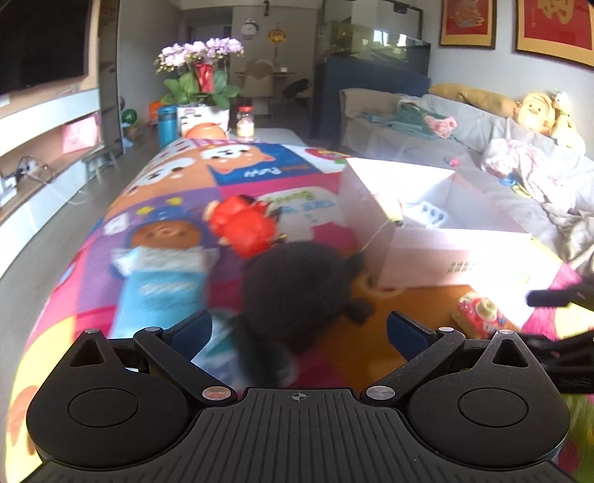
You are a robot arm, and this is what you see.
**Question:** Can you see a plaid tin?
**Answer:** No.

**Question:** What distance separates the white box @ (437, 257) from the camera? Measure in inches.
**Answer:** Approximately 9.3 inches.

